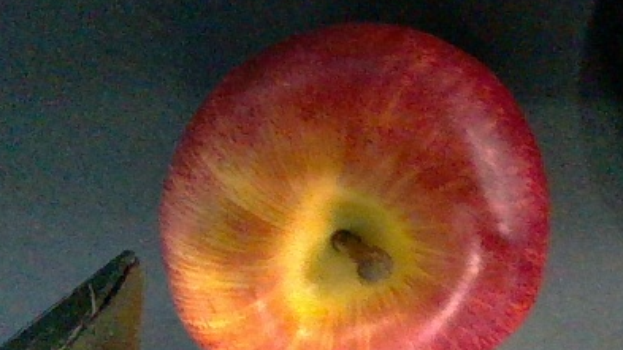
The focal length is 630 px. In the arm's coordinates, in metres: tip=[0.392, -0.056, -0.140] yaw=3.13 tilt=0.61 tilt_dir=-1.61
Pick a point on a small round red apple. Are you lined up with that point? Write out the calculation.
Small round red apple: at (354, 219)
Going straight down, the gripper lands at: (396, 273)
Gap right in the image: about -0.007 m
Gap up in the image: about 0.009 m
Image right, in the arm's axes = (cos(yaw), sin(yaw)) = (cos(3.13), sin(3.13)) = (-1.000, 0.012)
Image up, in the arm's axes = (-sin(yaw), cos(yaw)) = (-0.012, -1.000)
Move = gap right * image right + gap up * image up = -0.007 * (-1.000, 0.012) + 0.009 * (-0.012, -1.000) = (0.007, -0.009) m
Target = tip + move = (0.392, -0.056) + (0.007, -0.009) = (0.399, -0.065) m
Length of the move = sqrt(0.007^2 + (-0.009)^2) = 0.011 m
Lined up (within 0.02 m)? 0.011 < 0.02, so yes
